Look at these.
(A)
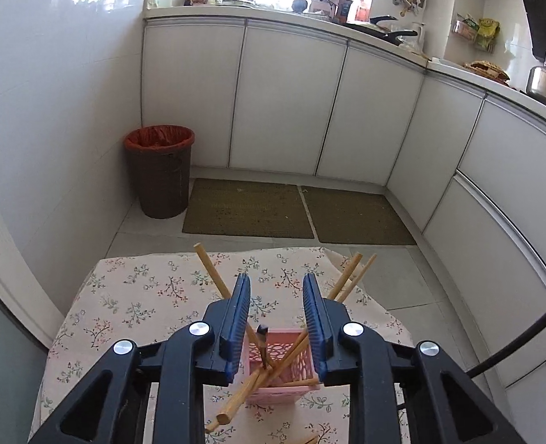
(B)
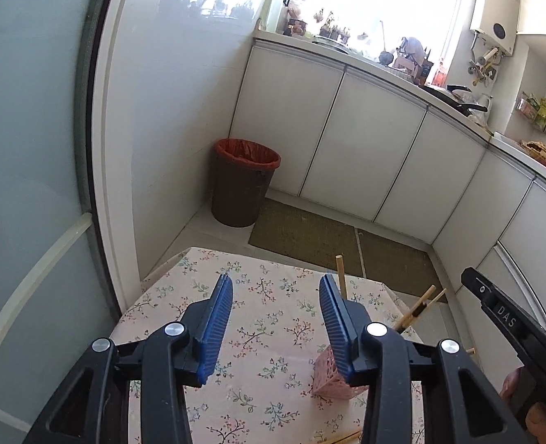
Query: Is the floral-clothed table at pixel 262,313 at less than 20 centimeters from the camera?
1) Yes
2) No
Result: 2
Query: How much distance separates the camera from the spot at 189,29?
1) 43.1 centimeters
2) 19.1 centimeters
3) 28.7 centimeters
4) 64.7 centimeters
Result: 1
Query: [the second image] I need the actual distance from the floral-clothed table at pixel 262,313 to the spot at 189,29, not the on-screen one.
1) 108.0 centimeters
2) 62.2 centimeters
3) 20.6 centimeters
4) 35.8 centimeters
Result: 2
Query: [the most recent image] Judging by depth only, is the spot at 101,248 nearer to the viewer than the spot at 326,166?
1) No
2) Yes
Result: 2
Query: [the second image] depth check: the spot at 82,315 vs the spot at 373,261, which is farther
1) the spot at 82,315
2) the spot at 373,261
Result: 2
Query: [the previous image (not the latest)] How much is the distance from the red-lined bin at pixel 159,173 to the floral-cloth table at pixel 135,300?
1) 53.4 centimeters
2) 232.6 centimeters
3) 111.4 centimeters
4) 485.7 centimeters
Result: 1
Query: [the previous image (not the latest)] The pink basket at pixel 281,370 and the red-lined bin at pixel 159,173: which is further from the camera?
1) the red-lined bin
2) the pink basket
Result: 1
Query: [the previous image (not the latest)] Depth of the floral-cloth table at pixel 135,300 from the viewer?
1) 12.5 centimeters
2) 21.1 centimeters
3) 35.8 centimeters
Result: 3
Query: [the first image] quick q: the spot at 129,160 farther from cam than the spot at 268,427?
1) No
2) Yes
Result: 2
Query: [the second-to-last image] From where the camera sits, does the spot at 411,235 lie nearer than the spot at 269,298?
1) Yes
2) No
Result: 2
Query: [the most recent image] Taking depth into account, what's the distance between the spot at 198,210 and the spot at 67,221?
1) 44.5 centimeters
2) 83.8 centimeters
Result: 2
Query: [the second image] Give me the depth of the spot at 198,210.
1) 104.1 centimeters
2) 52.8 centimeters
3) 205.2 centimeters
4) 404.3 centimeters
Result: 1
